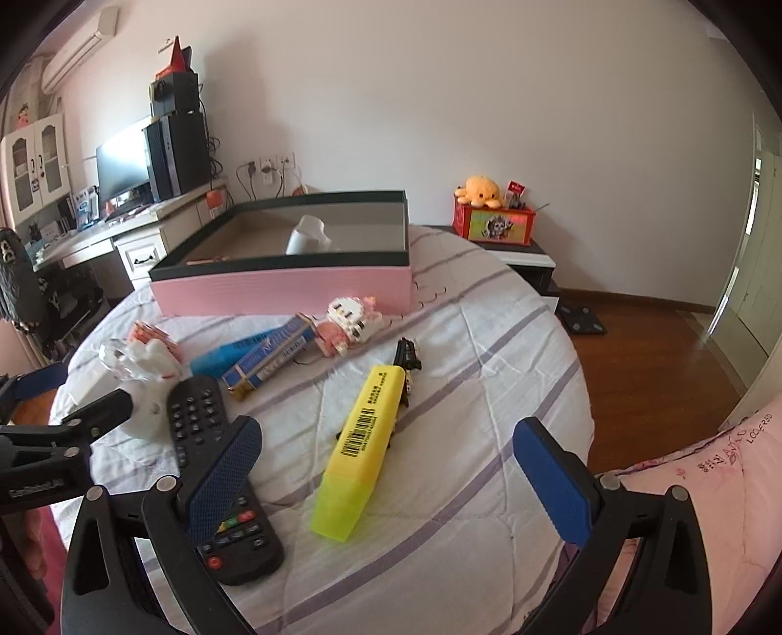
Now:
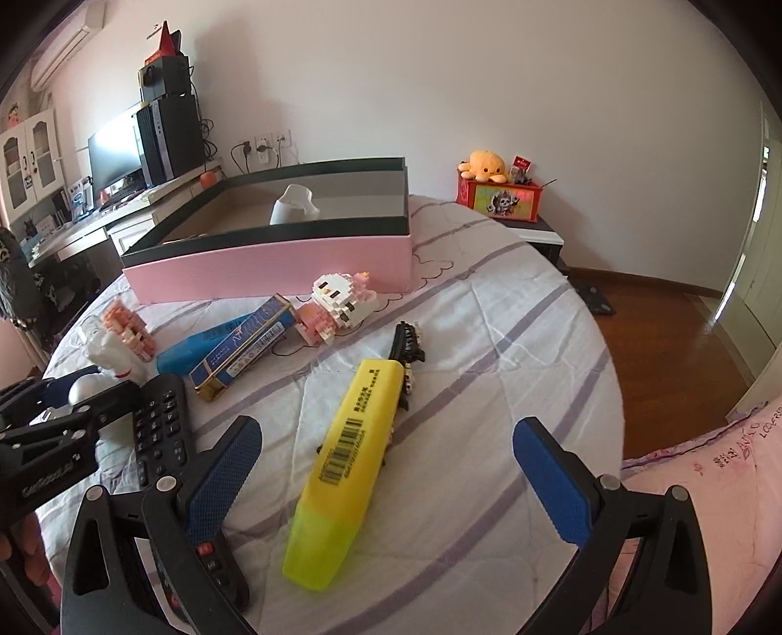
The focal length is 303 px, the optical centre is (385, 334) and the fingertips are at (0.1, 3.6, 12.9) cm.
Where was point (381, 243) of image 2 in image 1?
[385, 272]
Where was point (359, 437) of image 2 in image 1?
[372, 422]
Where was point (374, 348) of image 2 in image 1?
[380, 358]
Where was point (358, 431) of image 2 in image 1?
[371, 417]
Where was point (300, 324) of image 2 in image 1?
[319, 338]
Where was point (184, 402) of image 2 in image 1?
[221, 400]
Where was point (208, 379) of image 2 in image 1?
[241, 381]
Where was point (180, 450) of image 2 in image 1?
[220, 438]
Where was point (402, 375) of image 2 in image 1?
[404, 379]
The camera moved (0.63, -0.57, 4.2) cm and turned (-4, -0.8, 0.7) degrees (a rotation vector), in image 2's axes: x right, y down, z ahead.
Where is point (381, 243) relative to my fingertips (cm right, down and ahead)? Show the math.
Same point in image 1: (385, 272)
Lens distortion: small
Without the rotation = (385, 272) rotated by (4, 0.8, -0.7) degrees = (388, 250)
Disparity in x = 388 - 381 = 7 px, too small to triangulate
Depth by eye ≈ 19.8 cm
Right of the camera ≈ -0.2 cm
Down from the camera ≈ -6.2 cm
Offset = (right, down, depth) - fingertips = (-0.2, -6.2, 19.8) - (0.1, 3.6, 12.9) = (-0.3, -9.8, 6.9) cm
Would the fingertips close on that exact spot? no
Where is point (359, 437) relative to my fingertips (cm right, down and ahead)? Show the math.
Same point in image 1: (372, 422)
Lens distortion: small
Without the rotation = (372, 422) rotated by (4, 0.8, -0.7) degrees = (377, 400)
Disparity in y = 400 - 437 = -37 px
Pixels from centre = 400 - 334 = 66 px
Depth = (focal length * move down - pixels from centre * move ahead) / disparity = (303 * (-0.57) - 66 * 4.2) / (-37) = (-172.71 - 277.2) / (-37) = -449.91 / (-37) = 12.2 cm
Right of the camera ≈ -1.1 cm
Down from the camera ≈ 4.3 cm
Offset = (right, down, depth) - fingertips = (-1.1, 4.3, 12.2) - (0.1, 3.6, 12.9) = (-1.2, 0.7, -0.7) cm
Would the fingertips close on that exact spot? yes
